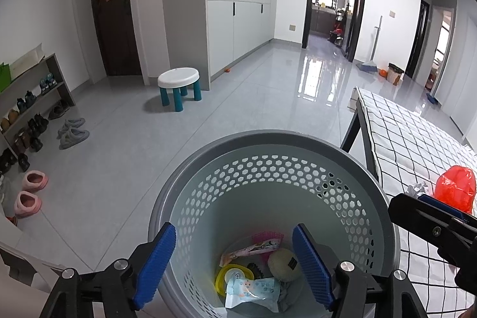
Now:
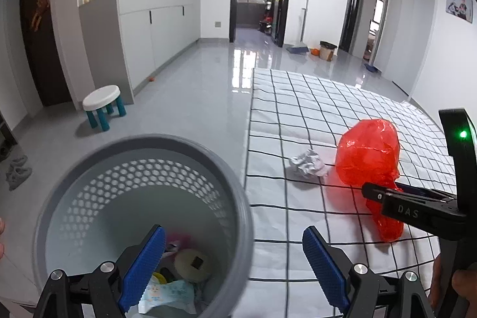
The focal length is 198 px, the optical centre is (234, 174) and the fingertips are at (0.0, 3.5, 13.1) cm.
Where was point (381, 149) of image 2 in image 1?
[467, 192]
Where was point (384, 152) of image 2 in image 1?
[469, 195]
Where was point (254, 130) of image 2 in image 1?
[379, 153]
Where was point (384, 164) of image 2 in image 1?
[467, 204]
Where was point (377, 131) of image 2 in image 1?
[466, 177]
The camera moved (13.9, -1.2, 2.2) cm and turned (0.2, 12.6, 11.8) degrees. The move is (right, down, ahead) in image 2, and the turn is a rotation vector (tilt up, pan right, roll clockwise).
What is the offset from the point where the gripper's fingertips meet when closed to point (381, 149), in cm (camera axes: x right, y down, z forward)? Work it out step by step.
Match in image 1: (467, 192)
Lens distortion: too large to triangulate
Depth: about 17.9 cm
Right of the camera: about 16.7 cm
Down from the camera: about -2.9 cm
Offset = (right, down, depth) - fingertips = (16.7, -2.9, 17.9) - (0.0, 3.5, 13.1) = (16.7, -6.4, 4.8) cm
Between the fingers? no
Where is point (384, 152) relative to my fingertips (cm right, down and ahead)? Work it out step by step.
Match in image 1: (469, 195)
Lens distortion: too large to triangulate
Depth: about 17.6 cm
Right of the camera: about 16.9 cm
Down from the camera: about -2.5 cm
Offset = (right, down, depth) - fingertips = (16.9, -2.5, 17.6) - (0.0, 3.5, 13.1) = (16.9, -6.0, 4.5) cm
Between the fingers? no
